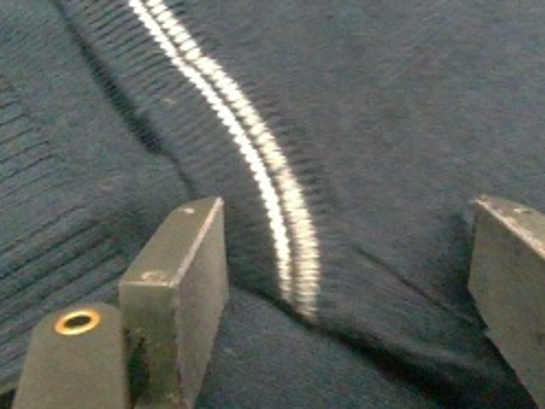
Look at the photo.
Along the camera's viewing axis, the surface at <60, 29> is 142 millimetres out.
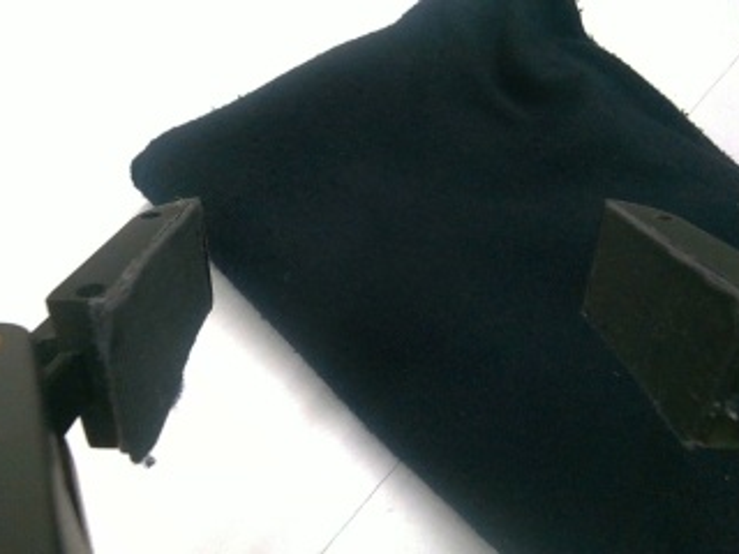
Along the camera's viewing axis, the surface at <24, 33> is 254 millimetres out.
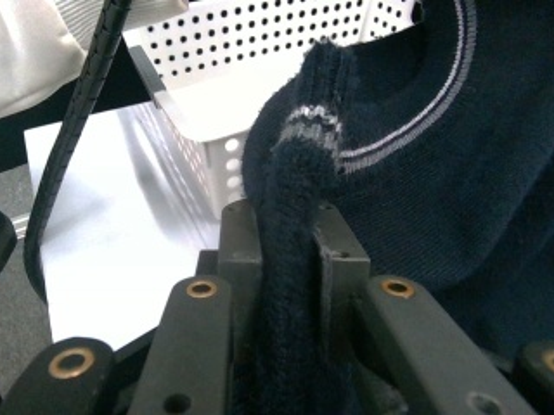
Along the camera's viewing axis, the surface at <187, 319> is 64 millimetres out.
